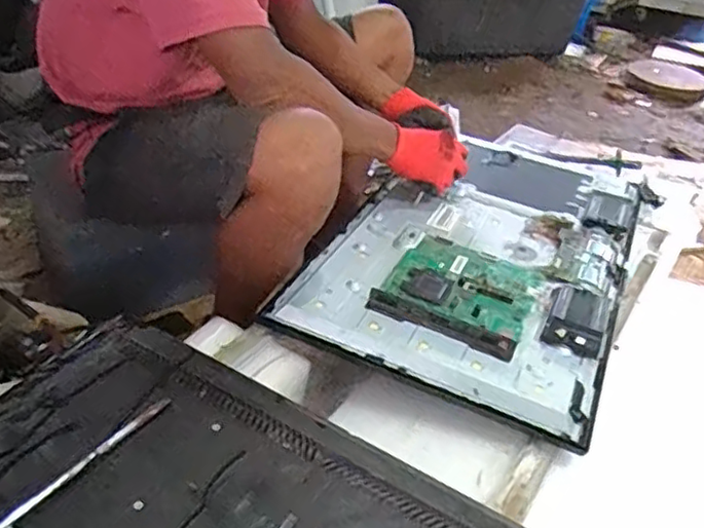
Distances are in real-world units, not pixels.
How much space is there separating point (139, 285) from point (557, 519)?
0.851m

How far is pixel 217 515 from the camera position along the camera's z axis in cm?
54.6

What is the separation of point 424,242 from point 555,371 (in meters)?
0.288

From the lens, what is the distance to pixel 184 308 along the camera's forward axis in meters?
1.261

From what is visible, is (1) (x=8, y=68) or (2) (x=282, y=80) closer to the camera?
(2) (x=282, y=80)

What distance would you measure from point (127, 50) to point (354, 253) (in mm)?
456

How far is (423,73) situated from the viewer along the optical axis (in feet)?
8.057

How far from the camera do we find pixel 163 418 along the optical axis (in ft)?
2.004

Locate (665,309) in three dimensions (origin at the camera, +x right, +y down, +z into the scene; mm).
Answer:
(476, 69, 999)

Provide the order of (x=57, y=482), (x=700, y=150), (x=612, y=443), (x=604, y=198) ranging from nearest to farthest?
(x=57, y=482) → (x=612, y=443) → (x=604, y=198) → (x=700, y=150)

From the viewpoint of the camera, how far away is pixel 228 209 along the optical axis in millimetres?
865

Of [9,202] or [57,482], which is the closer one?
[57,482]

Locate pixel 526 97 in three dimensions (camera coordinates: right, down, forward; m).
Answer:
(0.626, -0.598, 2.356)

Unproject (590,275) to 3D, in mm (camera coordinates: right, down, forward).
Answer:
(355, 18, 978)

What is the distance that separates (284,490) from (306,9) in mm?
939

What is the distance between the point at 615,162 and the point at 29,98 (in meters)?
1.458

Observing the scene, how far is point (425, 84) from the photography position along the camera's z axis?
2.407m

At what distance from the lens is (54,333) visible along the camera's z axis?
1.013 meters

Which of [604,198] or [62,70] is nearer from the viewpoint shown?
[62,70]

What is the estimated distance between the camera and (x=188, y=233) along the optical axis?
3.675ft

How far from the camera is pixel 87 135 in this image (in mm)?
1043

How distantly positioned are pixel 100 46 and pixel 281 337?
53.9 centimetres

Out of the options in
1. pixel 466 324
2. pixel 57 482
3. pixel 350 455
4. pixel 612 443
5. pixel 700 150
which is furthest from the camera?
pixel 700 150
